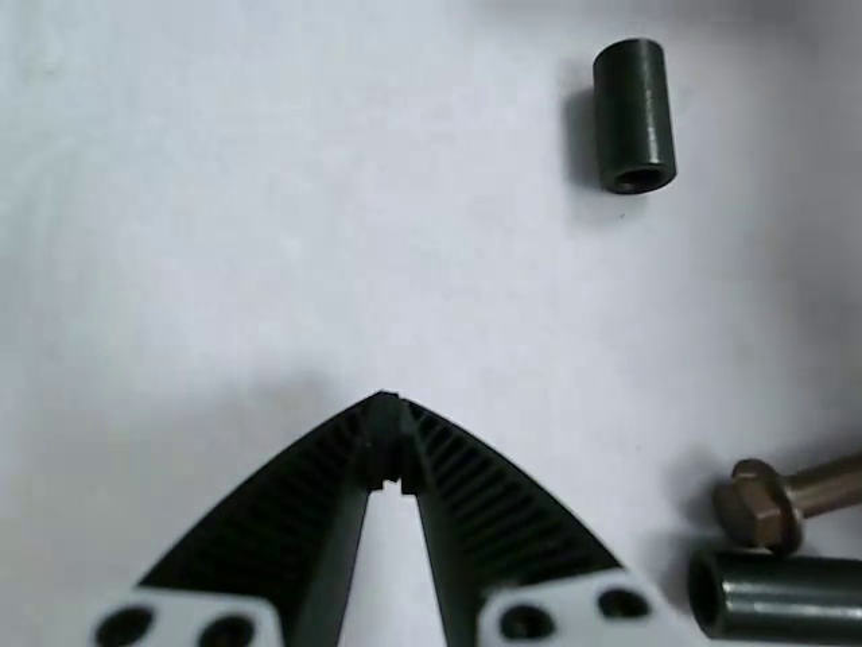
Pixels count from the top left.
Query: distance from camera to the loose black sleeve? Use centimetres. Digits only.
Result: 15.3
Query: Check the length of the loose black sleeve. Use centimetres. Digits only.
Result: 3.9
